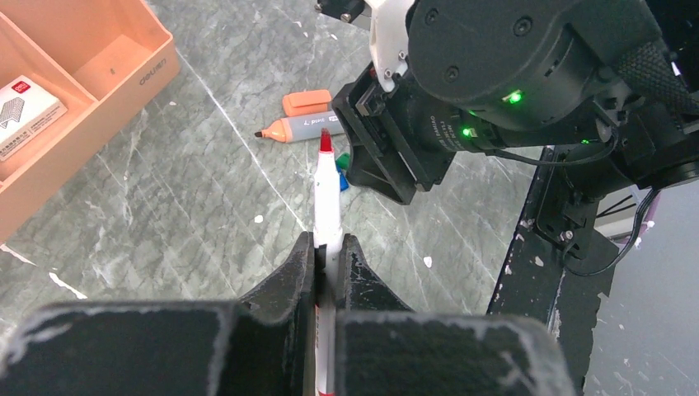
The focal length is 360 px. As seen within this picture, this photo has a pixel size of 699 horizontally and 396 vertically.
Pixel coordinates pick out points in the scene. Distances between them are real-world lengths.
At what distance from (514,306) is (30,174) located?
407mm

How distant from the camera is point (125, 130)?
11.67 inches

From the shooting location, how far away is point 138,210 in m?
0.278

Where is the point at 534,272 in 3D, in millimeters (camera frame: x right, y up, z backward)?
(191, -74, -363)

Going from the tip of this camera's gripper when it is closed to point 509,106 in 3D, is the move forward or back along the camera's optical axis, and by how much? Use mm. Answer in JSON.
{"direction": "back", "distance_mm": 19}

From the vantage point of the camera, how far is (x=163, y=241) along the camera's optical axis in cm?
27.6

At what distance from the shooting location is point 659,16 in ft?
0.484

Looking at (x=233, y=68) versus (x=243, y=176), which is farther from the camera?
(x=233, y=68)

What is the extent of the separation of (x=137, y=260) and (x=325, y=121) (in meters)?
0.195

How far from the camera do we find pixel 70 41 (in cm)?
27.8

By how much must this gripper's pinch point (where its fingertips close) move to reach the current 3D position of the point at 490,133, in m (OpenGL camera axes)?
(0.087, 0.056, -0.053)

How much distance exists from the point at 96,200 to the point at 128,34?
0.518 ft

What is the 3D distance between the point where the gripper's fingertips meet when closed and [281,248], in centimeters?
16.0

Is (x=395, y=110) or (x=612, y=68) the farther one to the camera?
(x=395, y=110)

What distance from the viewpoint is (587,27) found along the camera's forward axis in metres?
0.112

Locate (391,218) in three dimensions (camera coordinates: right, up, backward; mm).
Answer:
(41, -17, -339)

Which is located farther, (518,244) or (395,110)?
(518,244)

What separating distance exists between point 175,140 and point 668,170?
16.88 inches

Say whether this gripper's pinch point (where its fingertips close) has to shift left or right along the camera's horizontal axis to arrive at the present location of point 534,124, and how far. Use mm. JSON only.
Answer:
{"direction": "right", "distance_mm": 84}

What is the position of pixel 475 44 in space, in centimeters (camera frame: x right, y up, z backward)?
(4.5, 5.5, -12.6)

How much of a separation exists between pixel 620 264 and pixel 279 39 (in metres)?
0.450

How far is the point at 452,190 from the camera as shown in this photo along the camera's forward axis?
0.370 meters

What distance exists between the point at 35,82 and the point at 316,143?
0.703ft

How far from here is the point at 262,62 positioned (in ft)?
1.174

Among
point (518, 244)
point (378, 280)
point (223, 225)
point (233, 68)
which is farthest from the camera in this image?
point (518, 244)

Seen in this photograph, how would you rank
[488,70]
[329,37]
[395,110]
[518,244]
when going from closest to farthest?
[488,70], [395,110], [518,244], [329,37]

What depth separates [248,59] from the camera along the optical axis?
354 mm
